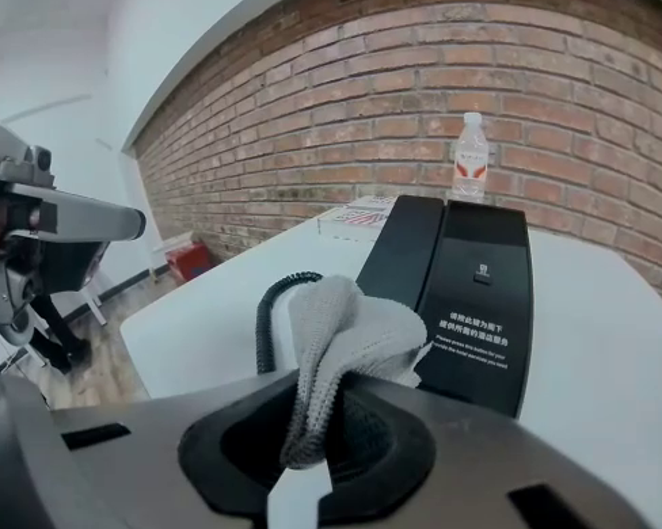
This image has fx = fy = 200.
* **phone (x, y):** x=474, y=296
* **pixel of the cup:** Not found.
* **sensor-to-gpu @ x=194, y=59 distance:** No gpu in view.
